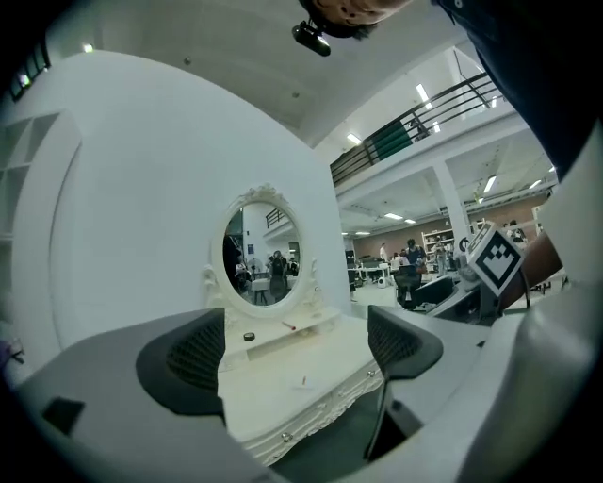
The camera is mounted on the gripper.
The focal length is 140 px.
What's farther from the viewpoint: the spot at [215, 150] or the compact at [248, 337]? spot at [215, 150]
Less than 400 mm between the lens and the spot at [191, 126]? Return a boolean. False
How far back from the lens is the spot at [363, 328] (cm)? 70.2
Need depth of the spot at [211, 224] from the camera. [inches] 25.0
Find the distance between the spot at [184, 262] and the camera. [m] 0.532
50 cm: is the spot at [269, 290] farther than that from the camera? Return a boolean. True
